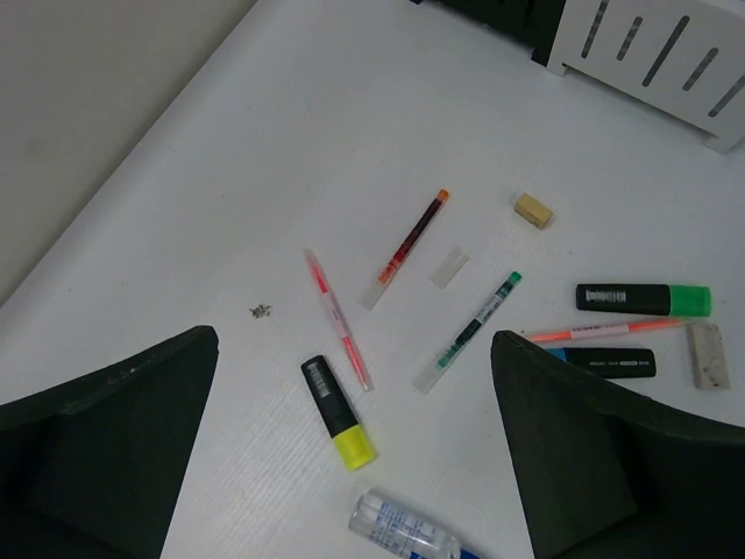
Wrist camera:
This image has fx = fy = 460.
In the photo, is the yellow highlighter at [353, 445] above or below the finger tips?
below
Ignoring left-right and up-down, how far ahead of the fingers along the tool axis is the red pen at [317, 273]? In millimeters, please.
217
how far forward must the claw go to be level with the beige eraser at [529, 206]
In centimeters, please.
24.2
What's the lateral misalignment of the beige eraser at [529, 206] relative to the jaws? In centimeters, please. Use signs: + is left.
-15.3
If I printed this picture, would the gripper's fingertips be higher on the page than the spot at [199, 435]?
yes
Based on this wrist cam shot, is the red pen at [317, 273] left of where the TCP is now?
yes
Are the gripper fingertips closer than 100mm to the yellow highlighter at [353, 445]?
no
